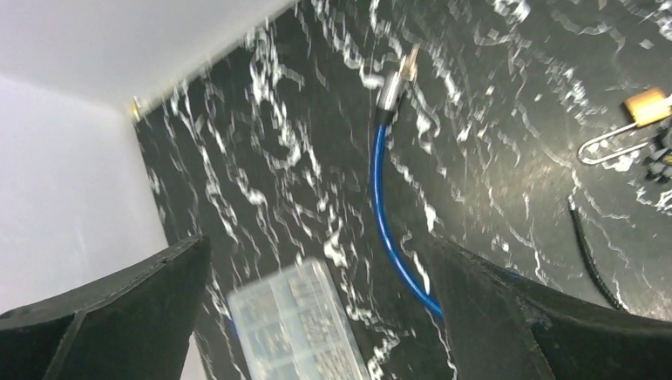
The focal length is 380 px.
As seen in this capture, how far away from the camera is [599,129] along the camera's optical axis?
384 millimetres

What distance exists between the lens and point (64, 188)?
503 millimetres

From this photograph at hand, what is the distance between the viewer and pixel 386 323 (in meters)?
0.44

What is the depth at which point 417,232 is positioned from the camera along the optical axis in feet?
1.44

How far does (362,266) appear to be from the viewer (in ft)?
1.51

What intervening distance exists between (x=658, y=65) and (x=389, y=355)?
40.4cm

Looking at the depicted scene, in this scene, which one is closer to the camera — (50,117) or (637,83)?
(637,83)

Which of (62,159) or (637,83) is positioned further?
(62,159)

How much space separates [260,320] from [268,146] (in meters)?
0.23

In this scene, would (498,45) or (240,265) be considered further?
(240,265)

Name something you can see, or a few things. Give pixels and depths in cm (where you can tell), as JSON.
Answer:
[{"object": "small brass padlock", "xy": [648, 105], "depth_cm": 36.2}, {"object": "clear plastic compartment box", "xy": [297, 335]}]

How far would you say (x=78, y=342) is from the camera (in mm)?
69

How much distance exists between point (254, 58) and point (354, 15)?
159 mm

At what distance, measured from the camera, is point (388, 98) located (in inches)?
17.60

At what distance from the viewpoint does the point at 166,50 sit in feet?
1.86

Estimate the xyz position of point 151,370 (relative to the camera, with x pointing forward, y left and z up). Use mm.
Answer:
(99, 50, -49)

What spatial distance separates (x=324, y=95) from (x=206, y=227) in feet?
0.85

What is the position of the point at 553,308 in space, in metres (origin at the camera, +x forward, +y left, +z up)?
(0.079, -0.046, -0.025)
